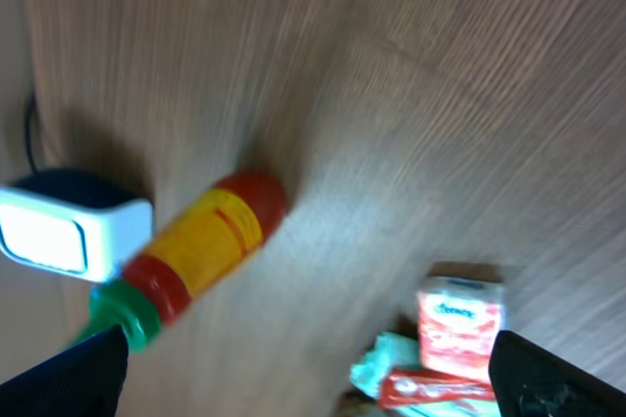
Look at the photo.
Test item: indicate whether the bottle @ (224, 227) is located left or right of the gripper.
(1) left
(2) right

1

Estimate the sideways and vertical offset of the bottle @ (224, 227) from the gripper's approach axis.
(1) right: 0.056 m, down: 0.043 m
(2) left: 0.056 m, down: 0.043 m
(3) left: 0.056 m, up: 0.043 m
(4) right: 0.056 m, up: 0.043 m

2

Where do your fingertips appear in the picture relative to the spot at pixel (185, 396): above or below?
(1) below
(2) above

2

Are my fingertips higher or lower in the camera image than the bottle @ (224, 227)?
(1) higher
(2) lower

2

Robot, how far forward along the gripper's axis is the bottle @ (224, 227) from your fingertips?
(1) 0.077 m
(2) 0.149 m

2

